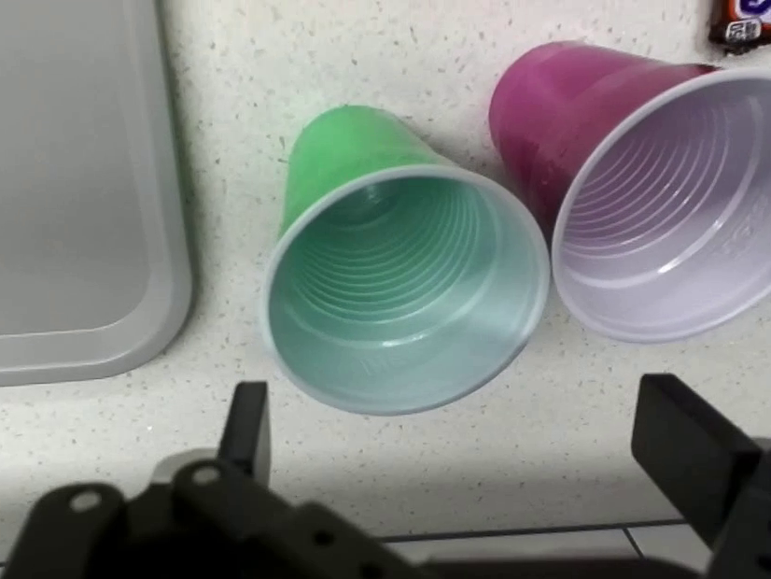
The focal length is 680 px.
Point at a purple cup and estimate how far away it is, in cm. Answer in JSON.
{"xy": [673, 160], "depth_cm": 26.8}
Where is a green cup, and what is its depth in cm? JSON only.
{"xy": [403, 304], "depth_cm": 27.5}
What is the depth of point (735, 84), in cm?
19.9
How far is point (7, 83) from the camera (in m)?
0.27
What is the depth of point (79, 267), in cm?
31.9
